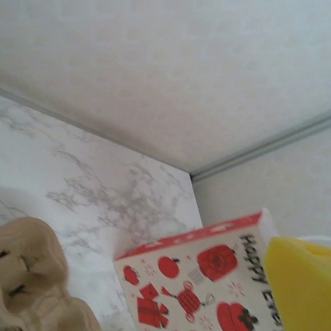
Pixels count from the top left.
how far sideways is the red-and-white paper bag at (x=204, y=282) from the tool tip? Right 11.1 cm
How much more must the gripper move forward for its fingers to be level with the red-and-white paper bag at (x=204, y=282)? 19.7 cm
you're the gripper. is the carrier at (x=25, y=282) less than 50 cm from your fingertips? Yes
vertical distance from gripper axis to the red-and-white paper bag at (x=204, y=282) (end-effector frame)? Down 28.1 cm
